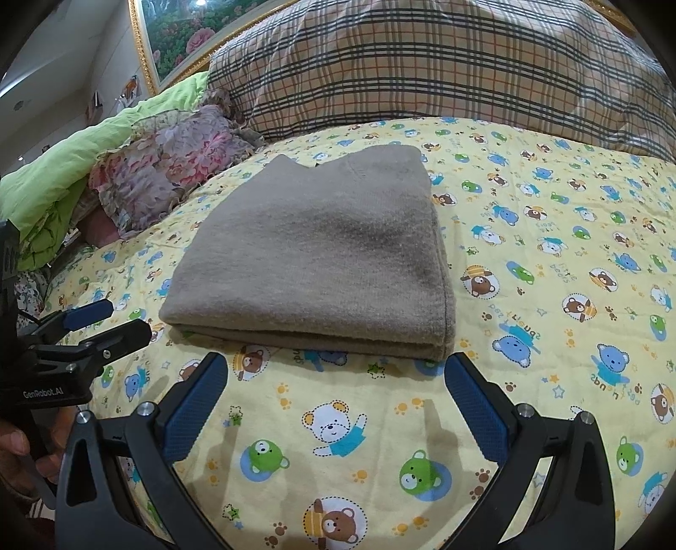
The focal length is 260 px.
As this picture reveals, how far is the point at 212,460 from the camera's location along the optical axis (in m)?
0.12

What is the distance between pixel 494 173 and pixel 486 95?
0.722ft

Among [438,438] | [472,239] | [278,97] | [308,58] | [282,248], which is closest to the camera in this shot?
[438,438]

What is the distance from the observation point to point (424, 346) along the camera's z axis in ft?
0.46

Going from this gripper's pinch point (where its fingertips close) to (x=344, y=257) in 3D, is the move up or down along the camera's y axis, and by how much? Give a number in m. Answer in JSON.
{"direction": "up", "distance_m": 0.051}

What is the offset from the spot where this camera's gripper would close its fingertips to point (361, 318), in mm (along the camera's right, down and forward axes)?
(12, -17, 6)

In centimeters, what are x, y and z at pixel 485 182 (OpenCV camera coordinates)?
(19.3, -12.7, 27.9)

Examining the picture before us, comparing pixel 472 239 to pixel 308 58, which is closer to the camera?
pixel 472 239

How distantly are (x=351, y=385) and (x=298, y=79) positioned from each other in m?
0.60

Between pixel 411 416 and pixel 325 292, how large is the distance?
0.09 meters

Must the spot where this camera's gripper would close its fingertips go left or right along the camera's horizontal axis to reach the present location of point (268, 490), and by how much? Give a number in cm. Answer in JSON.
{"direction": "left", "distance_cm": 3.6}

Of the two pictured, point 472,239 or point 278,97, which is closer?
point 472,239

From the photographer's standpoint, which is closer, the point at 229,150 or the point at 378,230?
the point at 378,230

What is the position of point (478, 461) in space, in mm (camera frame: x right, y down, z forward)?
(72, 91, 93)

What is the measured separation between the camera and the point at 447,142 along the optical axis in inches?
13.70

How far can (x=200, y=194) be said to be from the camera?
49.5 centimetres

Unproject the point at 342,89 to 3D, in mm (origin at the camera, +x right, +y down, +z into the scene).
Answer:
(14, -406, 446)

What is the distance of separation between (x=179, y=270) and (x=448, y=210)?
272mm

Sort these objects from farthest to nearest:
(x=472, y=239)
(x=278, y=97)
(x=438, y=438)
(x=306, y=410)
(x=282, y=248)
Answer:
(x=278, y=97) → (x=472, y=239) → (x=282, y=248) → (x=306, y=410) → (x=438, y=438)

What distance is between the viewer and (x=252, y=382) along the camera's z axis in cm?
15.7

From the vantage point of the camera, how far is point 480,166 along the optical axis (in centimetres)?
30.1

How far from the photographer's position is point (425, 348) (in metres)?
0.14

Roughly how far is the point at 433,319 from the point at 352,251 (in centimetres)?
6.6

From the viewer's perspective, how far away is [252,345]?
0.18 metres

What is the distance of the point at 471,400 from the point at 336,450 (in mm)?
75

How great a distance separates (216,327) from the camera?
177mm

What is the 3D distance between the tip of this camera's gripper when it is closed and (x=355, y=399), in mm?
33
